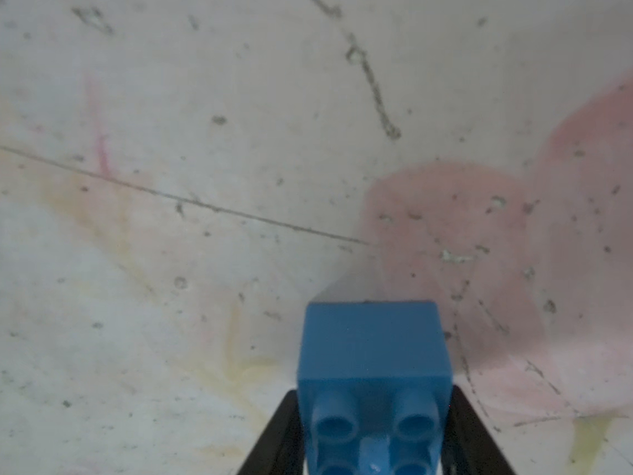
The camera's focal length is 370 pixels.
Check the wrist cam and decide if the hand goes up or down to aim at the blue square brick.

Up

